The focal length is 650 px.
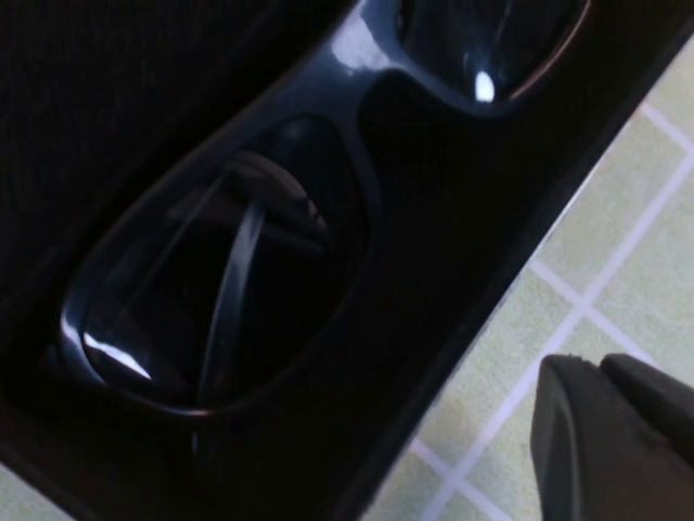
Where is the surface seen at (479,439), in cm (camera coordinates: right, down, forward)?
(3.1, 3.8, 14.7)

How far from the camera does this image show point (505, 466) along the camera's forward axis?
0.15 meters

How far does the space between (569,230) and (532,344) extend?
0.03 metres

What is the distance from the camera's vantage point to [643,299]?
0.517 ft

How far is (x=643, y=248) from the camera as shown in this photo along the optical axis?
15.9cm

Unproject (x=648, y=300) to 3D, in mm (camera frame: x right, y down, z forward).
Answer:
(73, 7, 158)

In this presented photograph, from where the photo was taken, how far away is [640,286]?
6.22 inches

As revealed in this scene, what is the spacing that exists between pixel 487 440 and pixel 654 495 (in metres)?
0.08

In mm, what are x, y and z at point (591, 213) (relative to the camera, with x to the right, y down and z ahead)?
(60, -14, 159)

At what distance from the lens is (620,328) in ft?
0.51

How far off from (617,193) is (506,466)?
7.1 cm

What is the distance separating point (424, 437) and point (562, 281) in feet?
0.16

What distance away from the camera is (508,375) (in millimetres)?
150

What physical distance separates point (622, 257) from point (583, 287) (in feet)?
0.04

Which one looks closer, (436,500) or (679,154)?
(436,500)

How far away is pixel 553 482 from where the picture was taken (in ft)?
0.34

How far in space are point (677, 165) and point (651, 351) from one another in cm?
4.7

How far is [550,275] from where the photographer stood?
15.5 centimetres

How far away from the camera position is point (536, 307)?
15.3 cm
